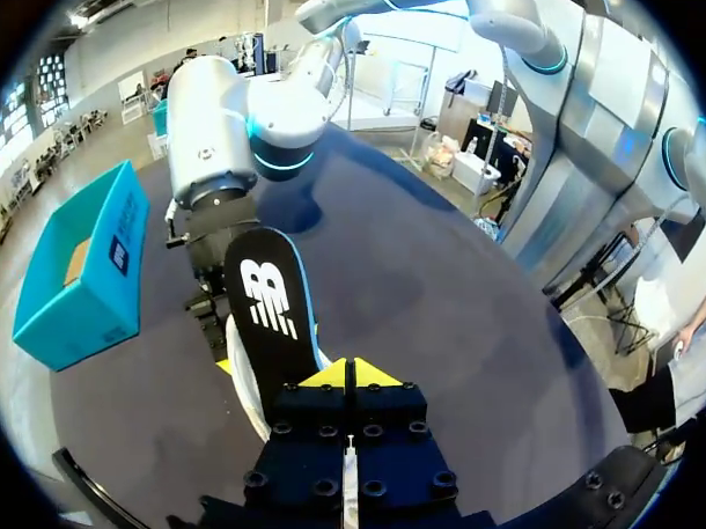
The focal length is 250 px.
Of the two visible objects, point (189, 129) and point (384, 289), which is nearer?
point (189, 129)

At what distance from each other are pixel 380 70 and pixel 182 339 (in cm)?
370.7

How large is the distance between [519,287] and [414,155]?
228.0 centimetres

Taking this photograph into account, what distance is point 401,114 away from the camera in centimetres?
276.6

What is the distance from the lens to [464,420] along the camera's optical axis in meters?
0.236

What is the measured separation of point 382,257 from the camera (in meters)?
0.389

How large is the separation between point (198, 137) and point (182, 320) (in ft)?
0.817

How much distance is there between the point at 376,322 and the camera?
12.51 inches

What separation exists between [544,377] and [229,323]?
0.434m

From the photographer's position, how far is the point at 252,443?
203 mm

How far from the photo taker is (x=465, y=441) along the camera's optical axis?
0.218 m

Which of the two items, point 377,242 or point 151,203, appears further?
point 151,203

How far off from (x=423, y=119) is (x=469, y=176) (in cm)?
160.3

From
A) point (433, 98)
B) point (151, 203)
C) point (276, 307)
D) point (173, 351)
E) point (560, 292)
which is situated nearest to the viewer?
point (276, 307)

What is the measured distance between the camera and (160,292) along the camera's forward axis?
30.5cm

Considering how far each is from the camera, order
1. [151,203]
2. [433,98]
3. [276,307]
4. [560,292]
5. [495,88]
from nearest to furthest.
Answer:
[276,307] < [151,203] < [560,292] < [495,88] < [433,98]

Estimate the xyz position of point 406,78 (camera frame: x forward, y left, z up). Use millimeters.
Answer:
(2450, -701, 2423)

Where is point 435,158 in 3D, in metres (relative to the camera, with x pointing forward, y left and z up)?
(1.991, -0.752, 0.969)

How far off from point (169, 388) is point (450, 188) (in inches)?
89.63

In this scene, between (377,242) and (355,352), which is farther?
(377,242)

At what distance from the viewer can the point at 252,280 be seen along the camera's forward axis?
0.155m

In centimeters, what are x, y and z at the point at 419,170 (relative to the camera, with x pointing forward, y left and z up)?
(213.5, -62.8, 88.5)

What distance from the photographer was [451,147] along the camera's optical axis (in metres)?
2.022
